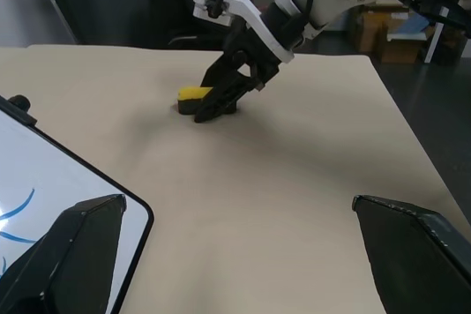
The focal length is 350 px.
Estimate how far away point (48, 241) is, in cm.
6.8
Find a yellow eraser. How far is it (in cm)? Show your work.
Pixel: (191, 92)
Edges: (179, 94), (209, 91)
Span in the image = √((209 - 179)² + (94 - 91)²) = 30 px
Real span ≈ 4.2 cm
Distance = focal length · real span / span in the image = 350 · 4.2 / 30 = 49.0 cm
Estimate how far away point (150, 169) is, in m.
0.381
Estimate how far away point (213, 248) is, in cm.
29.0
